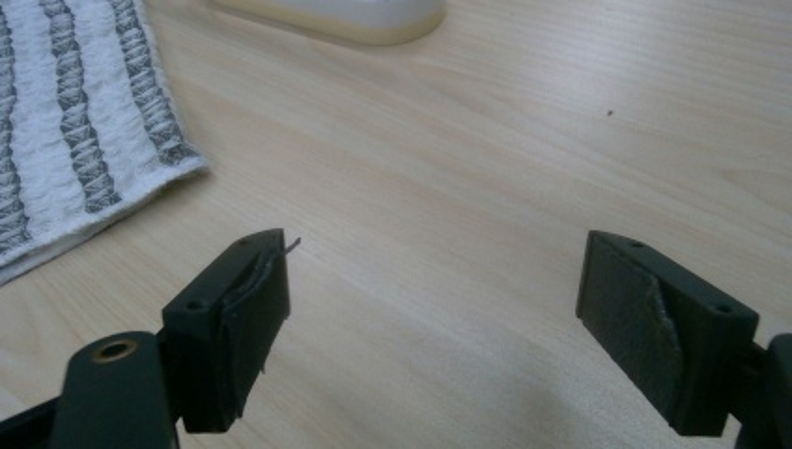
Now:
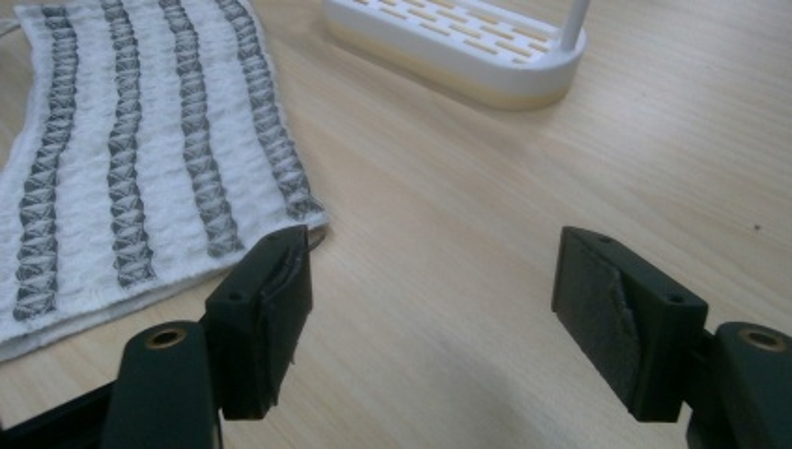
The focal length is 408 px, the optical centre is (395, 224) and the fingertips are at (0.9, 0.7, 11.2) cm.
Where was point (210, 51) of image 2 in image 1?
[86, 29]
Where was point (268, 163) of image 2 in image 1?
[142, 120]
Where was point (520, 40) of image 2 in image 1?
out of view
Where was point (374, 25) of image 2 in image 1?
out of view
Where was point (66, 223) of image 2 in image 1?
out of view
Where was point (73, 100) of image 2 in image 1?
out of view
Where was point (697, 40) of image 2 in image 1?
out of view
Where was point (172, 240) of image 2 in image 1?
[50, 205]
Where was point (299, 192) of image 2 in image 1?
[172, 140]
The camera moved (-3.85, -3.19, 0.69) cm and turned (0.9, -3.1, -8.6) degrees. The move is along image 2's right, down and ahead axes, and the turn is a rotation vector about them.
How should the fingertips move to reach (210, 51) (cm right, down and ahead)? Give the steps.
Match in image 1: (86, 29)
Lens distortion: small
Without the rotation = (86, 29) rotated by (-0.9, 3.1, 8.6) degrees = (152, 3)
Shift in x = 152 − 210 = -58 px
Pixels from centre = 152 − 395 = -243 px
Depth = (focal length × move right − pixels from centre × move ahead) / shift = (408 × (-3.85) − (-243) × 0.69) / (-58) = (-1570.8 − (-167.67)) / (-58) = -1403.13 / (-58) = 24.2 cm
Right of the camera ≈ -11.1 cm
Down from the camera ≈ -10.3 cm
From the fingertips = (right, down, depth) − fingertips = (-11.1, -10.3, 24.2) − (0.9, 0.7, 11.2) = (-12.0, -11.0, 13.0) cm
Between the fingers? no
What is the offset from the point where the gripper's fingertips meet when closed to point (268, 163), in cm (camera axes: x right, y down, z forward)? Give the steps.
Match in image 1: (142, 120)
Lens distortion: small
Without the rotation = (142, 120) rotated by (-0.9, 3.1, 8.6) degrees = (190, 96)
Shift in x = 190 − 268 = -78 px
Pixels from centre = 190 − 395 = -205 px
Depth = (focal length × move right − pixels from centre × move ahead) / shift = (408 × (-3.85) − (-205) × 0.69) / (-78) = (-1570.8 − (-141.45)) / (-78) = -1429.35 / (-78) = 18.3 cm
Right of the camera = (x − centre x) × depth / focal length = (268 − 395) × 18.3 / 408 = -5.7 cm
Down from the camera = (y − centre y) × depth / focal length = (163 − 224) × 18.3 / 408 = -2.7 cm
From the fingertips = (right, down, depth) − fingertips = (-5.7, -2.7, 18.3) − (0.9, 0.7, 11.2) = (-6.6, -3.4, 7.1) cm
Between the fingers? no
